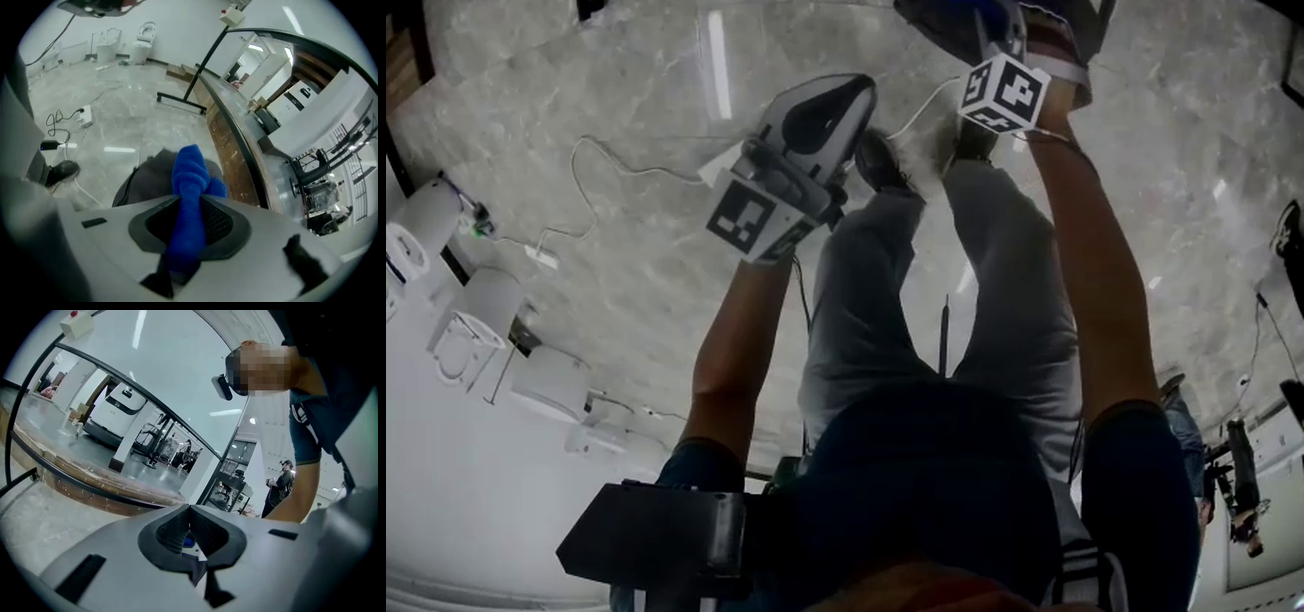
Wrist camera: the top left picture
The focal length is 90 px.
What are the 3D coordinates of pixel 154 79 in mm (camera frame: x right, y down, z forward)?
(-553, -1101, 1107)

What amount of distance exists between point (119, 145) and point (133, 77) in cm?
116.0

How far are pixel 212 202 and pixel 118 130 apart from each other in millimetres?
685

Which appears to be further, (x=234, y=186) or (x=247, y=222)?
(x=234, y=186)

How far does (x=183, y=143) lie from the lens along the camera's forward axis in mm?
694

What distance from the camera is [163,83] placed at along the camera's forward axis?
114.9 centimetres

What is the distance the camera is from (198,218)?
9.0 cm

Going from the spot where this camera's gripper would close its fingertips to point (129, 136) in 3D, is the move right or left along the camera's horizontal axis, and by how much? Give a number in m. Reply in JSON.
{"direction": "left", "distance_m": 0.395}

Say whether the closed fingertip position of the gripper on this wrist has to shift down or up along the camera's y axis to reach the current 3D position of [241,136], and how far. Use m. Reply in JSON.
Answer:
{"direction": "up", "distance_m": 0.105}

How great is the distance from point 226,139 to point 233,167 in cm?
24.1

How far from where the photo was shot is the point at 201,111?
1.050m

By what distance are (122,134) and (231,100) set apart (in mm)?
1234

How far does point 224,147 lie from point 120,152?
75.5 centimetres

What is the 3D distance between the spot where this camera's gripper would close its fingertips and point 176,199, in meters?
0.015

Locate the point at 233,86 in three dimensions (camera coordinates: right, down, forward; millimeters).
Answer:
(1583, -2374, 2696)

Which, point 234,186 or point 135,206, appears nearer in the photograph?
point 135,206

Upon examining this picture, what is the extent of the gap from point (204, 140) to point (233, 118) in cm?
51.3

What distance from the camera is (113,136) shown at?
46.1 centimetres

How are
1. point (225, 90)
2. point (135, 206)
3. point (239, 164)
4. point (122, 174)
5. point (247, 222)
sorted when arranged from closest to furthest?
point (247, 222) → point (135, 206) → point (122, 174) → point (239, 164) → point (225, 90)

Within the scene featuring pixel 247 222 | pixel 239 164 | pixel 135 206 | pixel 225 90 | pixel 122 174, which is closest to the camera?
pixel 247 222

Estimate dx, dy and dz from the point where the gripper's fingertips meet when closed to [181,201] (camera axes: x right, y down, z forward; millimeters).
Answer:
(-5, 8, -8)

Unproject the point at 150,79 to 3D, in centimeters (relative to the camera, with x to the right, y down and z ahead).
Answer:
(-61.1, -108.4, 106.2)

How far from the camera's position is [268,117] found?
1.006 meters

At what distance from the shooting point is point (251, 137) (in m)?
0.640

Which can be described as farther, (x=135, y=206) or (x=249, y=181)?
(x=249, y=181)

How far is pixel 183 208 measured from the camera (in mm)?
95

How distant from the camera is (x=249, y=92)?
228.9cm
